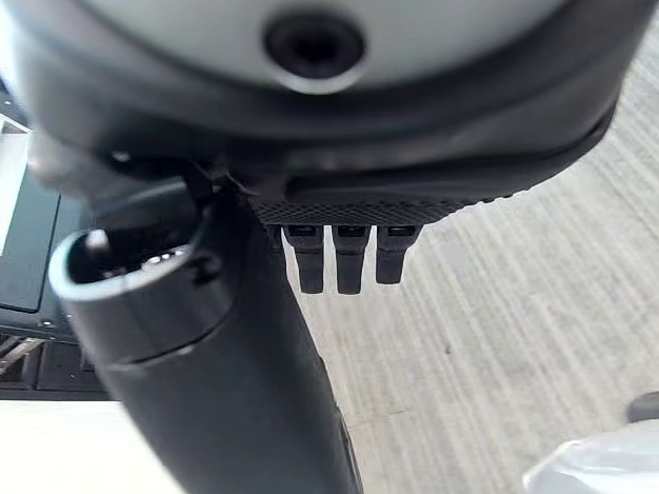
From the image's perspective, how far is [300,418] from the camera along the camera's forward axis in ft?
0.25

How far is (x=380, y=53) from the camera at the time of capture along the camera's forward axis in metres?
0.04

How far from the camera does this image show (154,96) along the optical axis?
1.79 inches

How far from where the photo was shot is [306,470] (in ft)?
0.26

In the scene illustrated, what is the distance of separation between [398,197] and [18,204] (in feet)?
2.73

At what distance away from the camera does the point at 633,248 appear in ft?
1.67

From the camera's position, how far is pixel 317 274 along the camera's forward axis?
159 mm

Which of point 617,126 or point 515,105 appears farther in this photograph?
point 617,126

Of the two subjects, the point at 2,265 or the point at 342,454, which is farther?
the point at 2,265

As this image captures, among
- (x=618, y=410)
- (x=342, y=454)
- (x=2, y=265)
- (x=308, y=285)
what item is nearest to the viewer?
(x=342, y=454)

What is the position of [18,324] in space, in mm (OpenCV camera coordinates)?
(-538, 135, 543)

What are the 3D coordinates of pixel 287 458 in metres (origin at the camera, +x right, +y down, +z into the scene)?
(-0.010, 0.051, 0.075)

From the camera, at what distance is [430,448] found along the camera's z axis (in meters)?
0.57

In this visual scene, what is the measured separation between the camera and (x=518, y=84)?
1.83 inches

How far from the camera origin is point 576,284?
0.54 m

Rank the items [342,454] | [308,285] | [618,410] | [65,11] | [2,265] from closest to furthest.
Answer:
[65,11]
[342,454]
[308,285]
[618,410]
[2,265]

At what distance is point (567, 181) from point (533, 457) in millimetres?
481

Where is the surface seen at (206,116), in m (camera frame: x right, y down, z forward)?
(-0.018, -0.019, 0.048)

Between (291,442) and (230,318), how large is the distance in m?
0.04

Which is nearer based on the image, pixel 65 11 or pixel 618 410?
pixel 65 11

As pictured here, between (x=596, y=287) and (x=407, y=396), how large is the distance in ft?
1.25

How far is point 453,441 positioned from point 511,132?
65.2 cm
